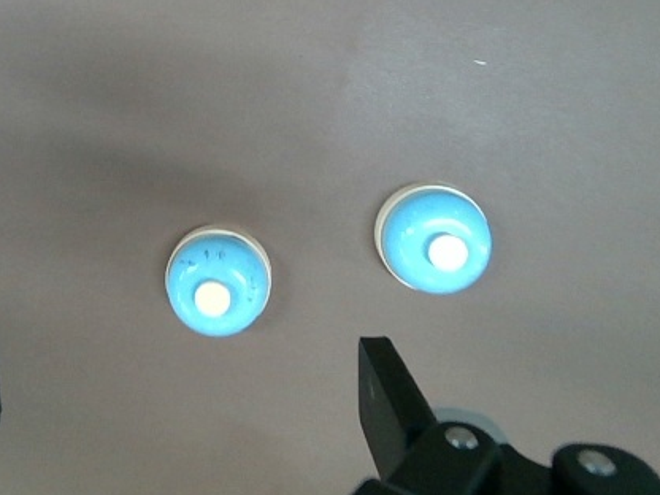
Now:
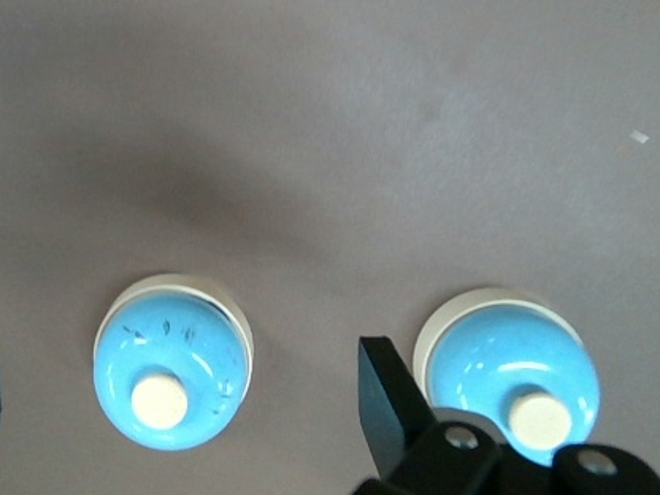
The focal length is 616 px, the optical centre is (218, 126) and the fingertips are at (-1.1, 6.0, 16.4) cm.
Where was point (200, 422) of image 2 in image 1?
[242, 308]
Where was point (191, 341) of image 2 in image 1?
[223, 259]
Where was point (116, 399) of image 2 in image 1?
[185, 305]
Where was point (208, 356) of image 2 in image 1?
[236, 266]
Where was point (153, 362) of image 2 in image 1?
[203, 277]
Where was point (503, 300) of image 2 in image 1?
[420, 188]
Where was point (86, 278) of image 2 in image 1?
[150, 242]
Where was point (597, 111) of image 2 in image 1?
[449, 53]
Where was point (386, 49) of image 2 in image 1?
[303, 48]
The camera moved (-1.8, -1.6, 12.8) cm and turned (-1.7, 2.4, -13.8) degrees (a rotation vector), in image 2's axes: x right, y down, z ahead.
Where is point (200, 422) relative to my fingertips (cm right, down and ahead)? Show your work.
Same point in image 1: (242, 308)
Lens distortion: small
Without the rotation = (242, 308) rotated by (1.7, -2.4, 13.8) degrees = (175, 286)
Parallax in y = 286 - 422 = -136 px
Pixels from centre = 286 - 126 = 160 px
Depth = (focal length * move down - pixels from centre * move ahead) / parallax = (616 * (-1.6) - 160 * 12.8) / (-136) = (-985.6 - 2048) / (-136) = -3033.6 / (-136) = 22.3 cm
Right of the camera = (x - centre x) * depth / focal length = (200 - 218) * 22.3 / 616 = -0.7 cm
Down from the camera = (y - centre y) * depth / focal length = (422 - 126) * 22.3 / 616 = 10.7 cm
Offset = (right, down, depth) - fingertips = (-0.7, 10.7, 22.3) - (-1.1, 6.0, 16.4) = (0.4, 4.7, 5.9) cm
Would closing now pinch that exact spot? no
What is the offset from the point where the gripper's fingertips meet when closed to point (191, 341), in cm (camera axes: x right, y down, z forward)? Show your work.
Same point in image 1: (223, 259)
Lens distortion: small
Without the rotation = (223, 259) rotated by (1.7, -2.4, 13.8) degrees = (168, 235)
Parallax in y = 235 - 341 = -106 px
Pixels from centre = 235 - 126 = 109 px
Depth = (focal length * move down - pixels from centre * move ahead) / parallax = (616 * (-1.6) - 109 * 12.8) / (-106) = (-985.6 - 1395.2) / (-106) = -2380.8 / (-106) = 22.5 cm
Right of the camera = (x - centre x) * depth / focal length = (191 - 218) * 22.5 / 616 = -1.0 cm
Down from the camera = (y - centre y) * depth / focal length = (341 - 126) * 22.5 / 616 = 7.9 cm
Offset = (right, down, depth) - fingertips = (-1.0, 7.9, 22.5) - (-1.1, 6.0, 16.4) = (0.1, 1.9, 6.1) cm
Would closing now pinch that exact spot? no
